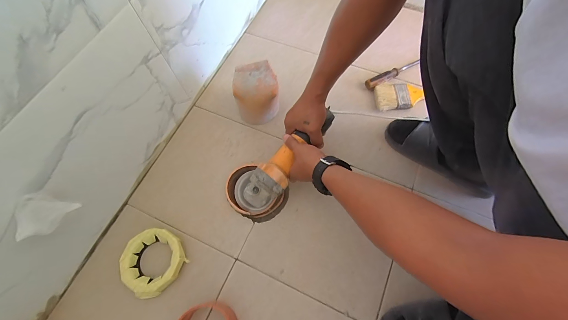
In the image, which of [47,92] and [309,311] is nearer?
[47,92]

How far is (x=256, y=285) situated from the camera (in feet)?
1.69

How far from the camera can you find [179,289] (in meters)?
0.52

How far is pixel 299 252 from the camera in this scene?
0.54m

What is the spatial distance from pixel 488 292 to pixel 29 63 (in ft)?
1.82

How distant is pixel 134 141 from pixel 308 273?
18.77 inches

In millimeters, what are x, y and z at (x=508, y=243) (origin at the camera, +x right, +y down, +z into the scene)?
(180, 67, 204)

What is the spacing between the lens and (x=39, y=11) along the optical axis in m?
0.33

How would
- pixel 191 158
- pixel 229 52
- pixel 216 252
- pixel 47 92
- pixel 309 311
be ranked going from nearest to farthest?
1. pixel 47 92
2. pixel 309 311
3. pixel 216 252
4. pixel 191 158
5. pixel 229 52

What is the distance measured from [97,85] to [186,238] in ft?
1.11

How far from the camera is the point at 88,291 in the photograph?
1.669ft

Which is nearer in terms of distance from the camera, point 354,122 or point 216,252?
point 216,252

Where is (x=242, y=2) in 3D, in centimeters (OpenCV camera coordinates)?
(-12.1, -45.2, 73.1)

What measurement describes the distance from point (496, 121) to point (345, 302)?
1.323 feet

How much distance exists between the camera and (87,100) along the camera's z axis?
16.53 inches

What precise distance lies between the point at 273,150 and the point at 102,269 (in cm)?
44.6

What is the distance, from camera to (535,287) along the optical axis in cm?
15.6

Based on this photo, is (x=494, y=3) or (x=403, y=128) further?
(x=403, y=128)

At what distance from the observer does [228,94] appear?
70.7cm

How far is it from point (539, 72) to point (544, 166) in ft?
0.27

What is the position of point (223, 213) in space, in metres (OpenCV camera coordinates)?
(-0.137, 0.120, 0.572)

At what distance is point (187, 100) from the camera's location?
0.65 metres

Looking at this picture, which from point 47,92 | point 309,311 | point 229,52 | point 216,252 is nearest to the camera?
point 47,92
